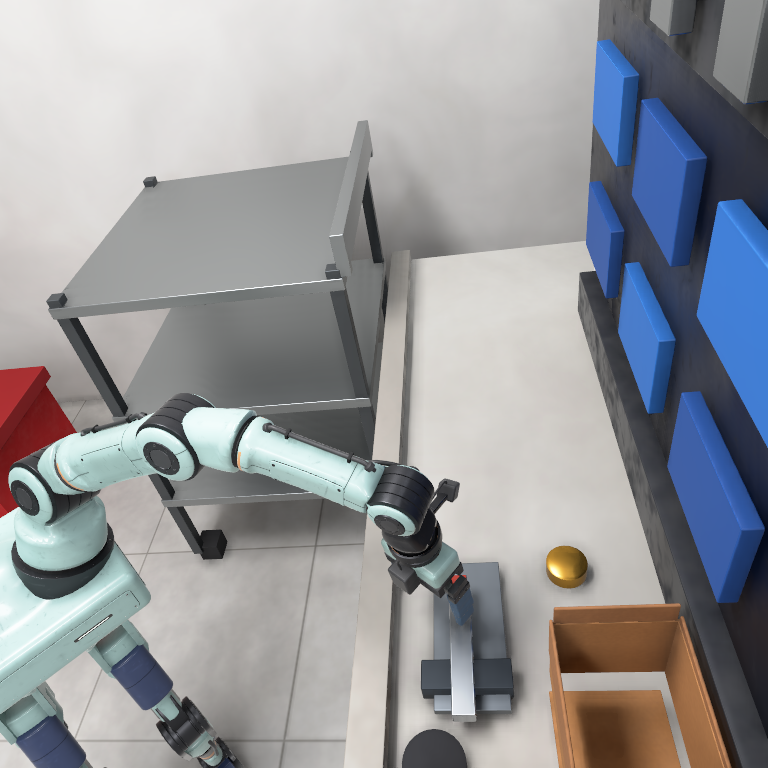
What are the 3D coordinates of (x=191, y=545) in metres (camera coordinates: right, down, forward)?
(-0.625, 0.524, 2.094)

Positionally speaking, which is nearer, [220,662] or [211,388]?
[211,388]

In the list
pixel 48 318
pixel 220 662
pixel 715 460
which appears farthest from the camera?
pixel 48 318

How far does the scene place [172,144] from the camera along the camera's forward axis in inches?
84.31

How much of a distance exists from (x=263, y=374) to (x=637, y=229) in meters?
1.11

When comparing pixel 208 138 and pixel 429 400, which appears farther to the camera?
pixel 208 138

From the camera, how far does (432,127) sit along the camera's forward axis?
2.06m

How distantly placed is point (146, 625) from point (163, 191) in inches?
52.61

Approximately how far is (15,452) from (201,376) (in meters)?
0.79

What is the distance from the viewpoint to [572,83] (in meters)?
1.95

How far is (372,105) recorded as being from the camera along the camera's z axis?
6.639ft

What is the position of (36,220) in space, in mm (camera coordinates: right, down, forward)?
(-1270, -597, 2356)

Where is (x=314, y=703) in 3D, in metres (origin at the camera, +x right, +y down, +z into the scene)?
(-0.188, 0.864, 1.745)

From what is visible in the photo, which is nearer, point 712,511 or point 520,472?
point 712,511

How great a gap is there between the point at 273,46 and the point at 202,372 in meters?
1.00

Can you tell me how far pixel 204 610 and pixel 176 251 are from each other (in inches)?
43.88

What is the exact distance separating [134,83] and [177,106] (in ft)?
0.46

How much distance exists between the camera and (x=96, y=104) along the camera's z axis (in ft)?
6.79

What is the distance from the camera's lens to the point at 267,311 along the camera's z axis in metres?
2.00

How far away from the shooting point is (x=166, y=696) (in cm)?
128.8

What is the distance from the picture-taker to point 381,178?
2178 millimetres

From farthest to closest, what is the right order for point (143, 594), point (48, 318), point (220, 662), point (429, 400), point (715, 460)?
point (48, 318), point (220, 662), point (429, 400), point (143, 594), point (715, 460)

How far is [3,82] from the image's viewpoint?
2.04m
